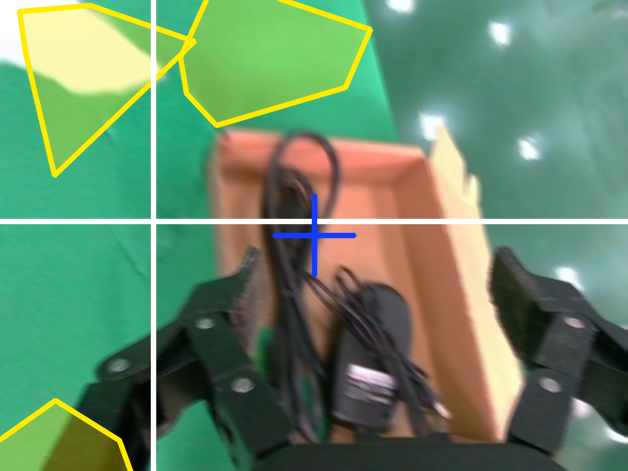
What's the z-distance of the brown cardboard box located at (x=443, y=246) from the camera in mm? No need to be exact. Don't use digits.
Three hundred fifty-seven millimetres.
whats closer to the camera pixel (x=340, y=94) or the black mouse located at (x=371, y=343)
The black mouse located at (x=371, y=343).
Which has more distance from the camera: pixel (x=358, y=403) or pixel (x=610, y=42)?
Pixel (x=610, y=42).
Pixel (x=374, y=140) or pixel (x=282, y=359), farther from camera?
Pixel (x=374, y=140).
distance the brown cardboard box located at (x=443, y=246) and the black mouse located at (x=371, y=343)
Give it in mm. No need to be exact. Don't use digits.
One hundred seven millimetres.
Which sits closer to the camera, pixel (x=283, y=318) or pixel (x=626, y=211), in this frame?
Pixel (x=283, y=318).
